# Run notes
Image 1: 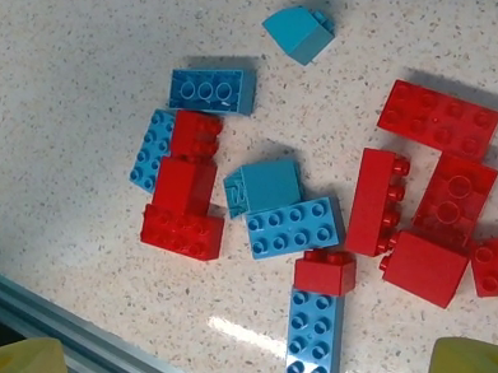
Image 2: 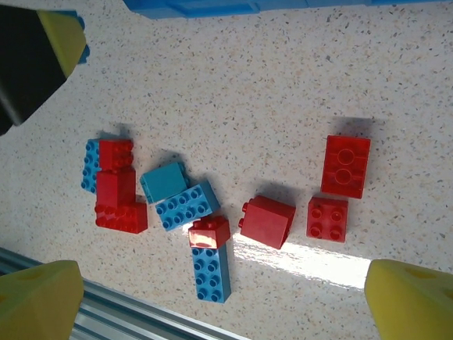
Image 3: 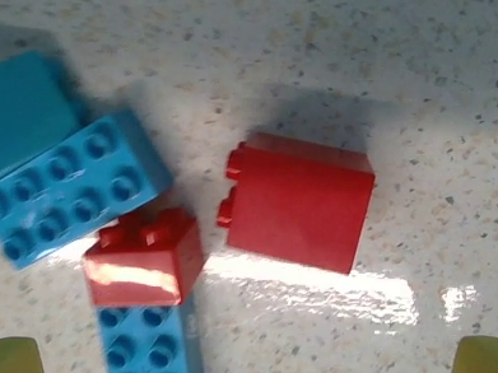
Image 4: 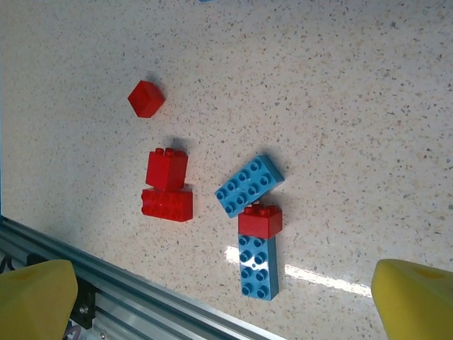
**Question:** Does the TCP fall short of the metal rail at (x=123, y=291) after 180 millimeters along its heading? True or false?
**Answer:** True.

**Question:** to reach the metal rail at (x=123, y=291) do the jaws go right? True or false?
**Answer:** False.

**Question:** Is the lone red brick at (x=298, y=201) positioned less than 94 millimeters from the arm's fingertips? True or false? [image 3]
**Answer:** True.

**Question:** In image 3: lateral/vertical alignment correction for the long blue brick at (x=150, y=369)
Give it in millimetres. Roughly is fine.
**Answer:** Left 34 millimeters / down 71 millimeters.

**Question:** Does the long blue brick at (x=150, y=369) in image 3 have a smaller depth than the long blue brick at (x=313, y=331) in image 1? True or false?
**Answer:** True.

